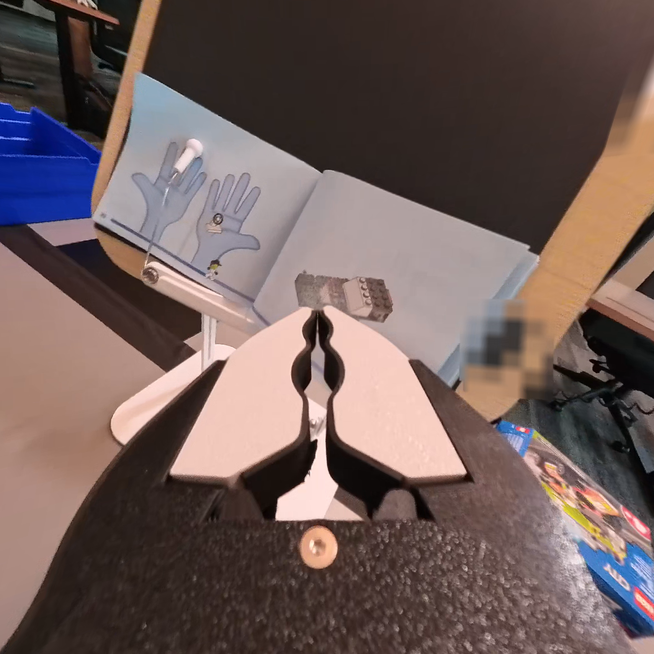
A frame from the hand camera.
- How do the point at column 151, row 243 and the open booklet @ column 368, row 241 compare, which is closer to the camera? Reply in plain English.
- The nearer one is the open booklet @ column 368, row 241.
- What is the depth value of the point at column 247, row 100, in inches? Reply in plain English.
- It's 7.8 inches away.
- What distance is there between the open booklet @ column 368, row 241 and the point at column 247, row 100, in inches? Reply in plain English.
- Straight line: 4.8 inches.
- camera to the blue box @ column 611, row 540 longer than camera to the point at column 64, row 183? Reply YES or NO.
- NO
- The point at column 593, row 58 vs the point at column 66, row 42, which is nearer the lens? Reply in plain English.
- The point at column 593, row 58, I think.
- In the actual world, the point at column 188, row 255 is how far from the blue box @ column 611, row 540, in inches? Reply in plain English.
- Straight line: 20.4 inches.
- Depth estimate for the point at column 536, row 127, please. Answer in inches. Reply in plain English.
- 7.3 inches.
